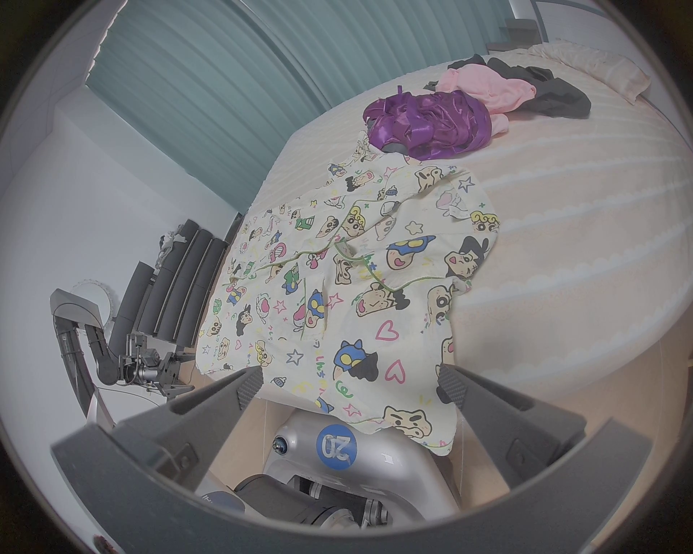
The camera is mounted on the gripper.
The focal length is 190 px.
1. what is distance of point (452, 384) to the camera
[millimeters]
77
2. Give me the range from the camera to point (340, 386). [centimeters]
18.5
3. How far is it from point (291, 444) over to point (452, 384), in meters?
0.463
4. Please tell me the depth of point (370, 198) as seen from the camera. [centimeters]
28.6
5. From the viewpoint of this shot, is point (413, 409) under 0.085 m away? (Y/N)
N
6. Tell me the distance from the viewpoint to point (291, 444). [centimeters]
33.6
